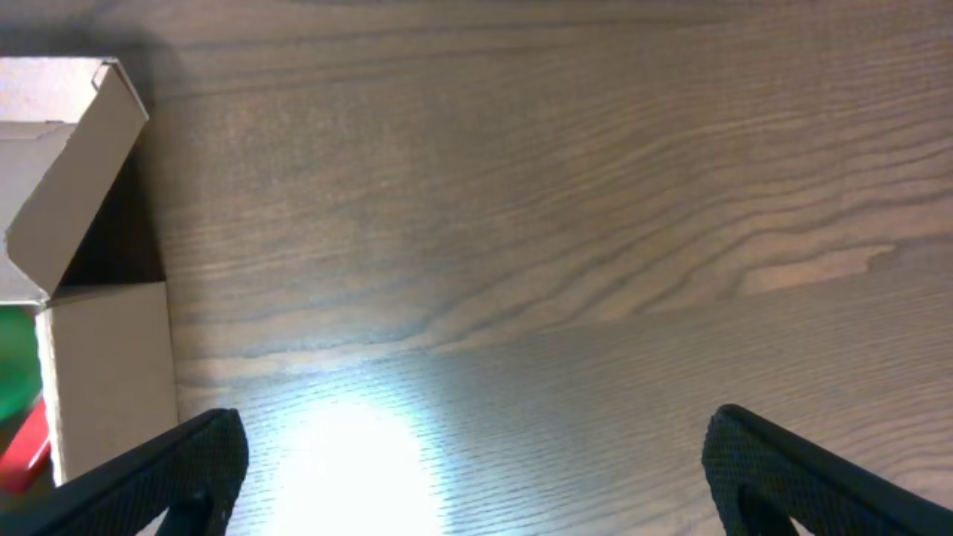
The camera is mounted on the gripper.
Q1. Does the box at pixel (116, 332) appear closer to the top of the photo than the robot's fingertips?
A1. yes

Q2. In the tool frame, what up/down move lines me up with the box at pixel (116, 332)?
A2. down by 2.9 in

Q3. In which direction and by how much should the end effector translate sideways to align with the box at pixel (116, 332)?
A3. left by 7.8 in

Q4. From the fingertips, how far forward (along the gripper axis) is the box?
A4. 6.1 in

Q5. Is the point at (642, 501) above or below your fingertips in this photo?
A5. below

